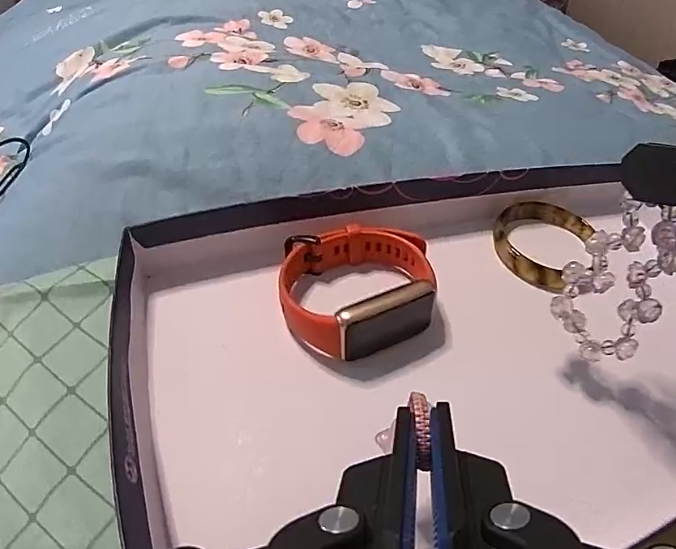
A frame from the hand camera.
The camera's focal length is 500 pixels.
Question: What is the distance between the camera and the spot at pixel (629, 122)? Tell me briefly.
Answer: Depth: 0.594 m.

Question: Which is the closer of the two, the spot at pixel (278, 242) or the spot at pixel (372, 477)? Answer in a sentence.
Answer: The spot at pixel (372, 477) is closer to the camera.

Question: distance between the spot at pixel (330, 547) and the spot at pixel (278, 242)? Answer in a sentence.
Answer: They're about 0.176 m apart.

Question: Measured from the camera, is the spot at pixel (493, 85) farther than the spot at pixel (330, 547)?
Answer: Yep

